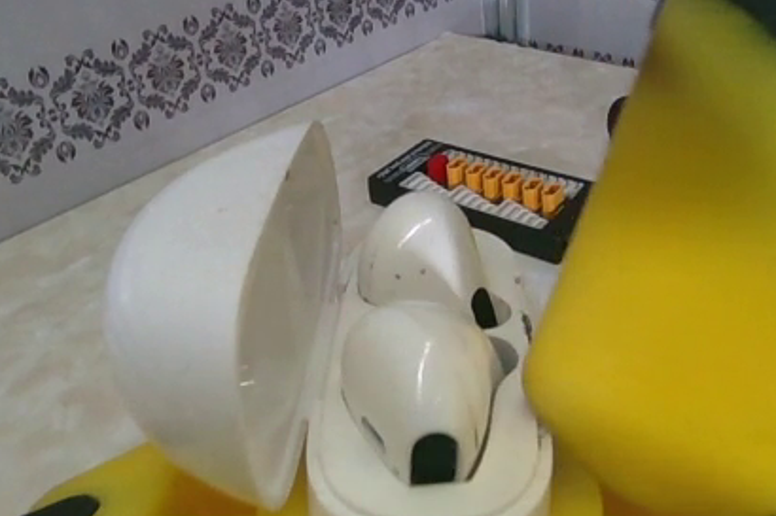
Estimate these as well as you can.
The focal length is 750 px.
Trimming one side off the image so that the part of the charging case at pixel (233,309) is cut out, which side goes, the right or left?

left

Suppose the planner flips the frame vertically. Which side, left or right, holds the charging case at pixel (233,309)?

left

